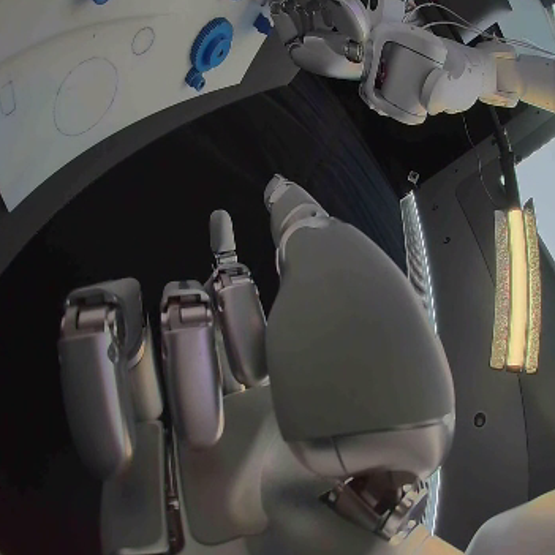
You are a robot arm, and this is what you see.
Q1. please estimate depth for point (430,233)
Use m.
A1. It's roughly 1.92 meters from the lens.

Q2. How far away does point (396,158) sit from the point where this was shot in m?
A2. It's 2.21 meters away.

Q3. Which is nearer in depth, point (190,73) or point (448,152)?
A3. Pretty sure it's point (190,73).

